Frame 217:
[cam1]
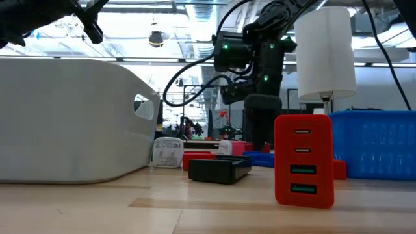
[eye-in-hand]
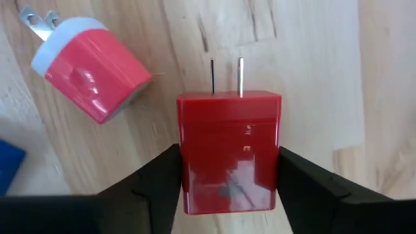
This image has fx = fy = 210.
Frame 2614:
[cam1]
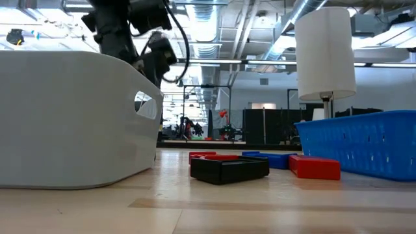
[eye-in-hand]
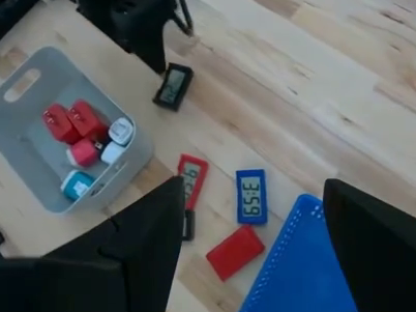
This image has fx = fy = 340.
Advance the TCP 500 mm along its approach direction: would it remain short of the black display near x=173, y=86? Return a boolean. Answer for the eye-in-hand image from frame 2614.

False

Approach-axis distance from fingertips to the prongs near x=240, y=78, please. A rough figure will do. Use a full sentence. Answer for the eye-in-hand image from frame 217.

The approach-axis offset between the TCP and the prongs near x=240, y=78 is 19 mm.

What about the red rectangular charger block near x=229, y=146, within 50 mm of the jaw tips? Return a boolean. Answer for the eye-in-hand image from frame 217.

True

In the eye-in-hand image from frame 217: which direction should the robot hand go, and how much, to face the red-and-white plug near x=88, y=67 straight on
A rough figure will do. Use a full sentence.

To point right at the red-and-white plug near x=88, y=67, I need to shift 57 mm left and 45 mm up.

